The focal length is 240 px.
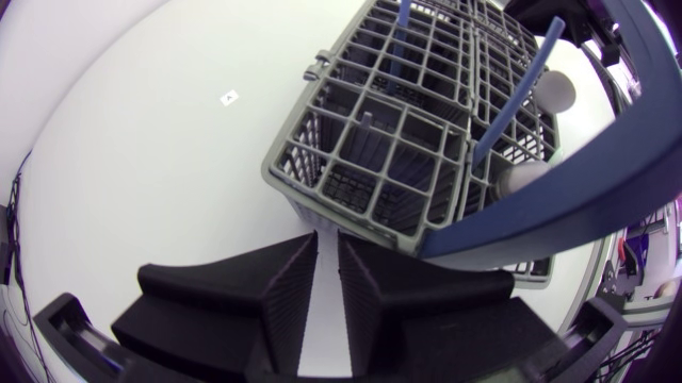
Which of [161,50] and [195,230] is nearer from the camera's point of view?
[195,230]

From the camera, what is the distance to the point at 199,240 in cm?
18.8

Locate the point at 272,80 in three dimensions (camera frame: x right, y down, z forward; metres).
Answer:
(-0.064, -0.102, 0.245)

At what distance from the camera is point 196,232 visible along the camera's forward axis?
191mm

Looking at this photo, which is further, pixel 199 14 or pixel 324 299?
pixel 199 14

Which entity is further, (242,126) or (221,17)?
(221,17)

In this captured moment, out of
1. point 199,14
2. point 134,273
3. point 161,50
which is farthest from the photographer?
point 199,14

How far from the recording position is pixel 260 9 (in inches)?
11.54

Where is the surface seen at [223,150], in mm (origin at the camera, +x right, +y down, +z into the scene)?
(-104, -22, 217)

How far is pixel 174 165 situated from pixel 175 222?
6.0cm

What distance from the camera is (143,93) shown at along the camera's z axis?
24.0cm

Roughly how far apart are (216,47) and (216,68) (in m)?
0.044

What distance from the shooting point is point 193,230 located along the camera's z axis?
0.627ft

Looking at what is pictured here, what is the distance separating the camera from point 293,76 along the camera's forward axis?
0.248m

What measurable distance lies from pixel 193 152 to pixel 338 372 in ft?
0.815

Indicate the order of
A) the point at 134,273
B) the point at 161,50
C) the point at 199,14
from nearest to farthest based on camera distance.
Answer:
1. the point at 134,273
2. the point at 161,50
3. the point at 199,14

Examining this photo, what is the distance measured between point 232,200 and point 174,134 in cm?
10.9

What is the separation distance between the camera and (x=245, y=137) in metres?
0.221

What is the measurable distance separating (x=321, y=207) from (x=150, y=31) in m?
0.465

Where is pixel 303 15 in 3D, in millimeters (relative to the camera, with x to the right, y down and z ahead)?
(-39, -224, 287)

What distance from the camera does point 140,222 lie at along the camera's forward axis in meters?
0.189

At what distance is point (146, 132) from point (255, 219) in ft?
0.584

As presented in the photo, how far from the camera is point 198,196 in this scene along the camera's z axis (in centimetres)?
20.1
